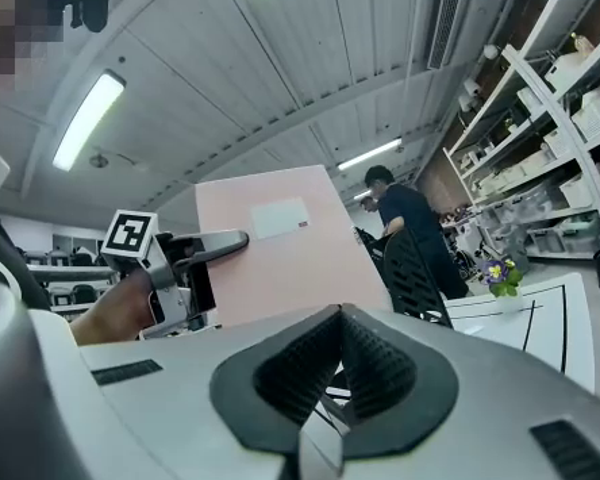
can see the folder = True.
depth at pixel (216, 116) (metres) = 2.05
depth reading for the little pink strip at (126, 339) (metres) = Not in frame.
